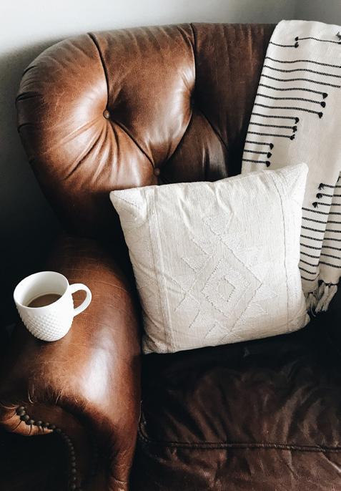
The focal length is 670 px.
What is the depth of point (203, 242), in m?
1.265
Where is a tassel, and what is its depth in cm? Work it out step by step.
Location: (325, 296)
Opposite edges: (317, 312), (330, 284)
Apparent span = sqrt((330 - 317)^2 + (312 - 284)^2) = 31 px
Actual span: about 6.5 cm
Distance = focal length * actual span / apparent span = 670 * 6.5 / 31 = 140.5 cm
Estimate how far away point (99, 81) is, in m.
1.313
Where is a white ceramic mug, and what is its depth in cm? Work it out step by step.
Location: (51, 312)
Opposite edges: (18, 283), (72, 320)
Apparent span = sqrt((72 - 18)^2 + (320 - 283)^2) = 65 px
Actual span: about 10.9 cm
Distance = focal length * actual span / apparent span = 670 * 10.9 / 65 = 112.4 cm
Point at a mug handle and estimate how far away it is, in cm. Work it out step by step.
Location: (86, 298)
Opposite edges: (80, 283), (82, 311)
Apparent span = sqrt((82 - 80)^2 + (311 - 283)^2) = 28 px
Actual span: about 5.0 cm
Distance = focal length * actual span / apparent span = 670 * 5.0 / 28 = 119.6 cm
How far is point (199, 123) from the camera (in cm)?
139.5
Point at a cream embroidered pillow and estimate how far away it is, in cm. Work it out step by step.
Location: (216, 258)
Opposite edges: (140, 295), (300, 217)
Apparent span = sqrt((300 - 140)^2 + (295 - 217)^2) = 178 px
Actual span: about 34.3 cm
Distance = focal length * actual span / apparent span = 670 * 34.3 / 178 = 129.1 cm
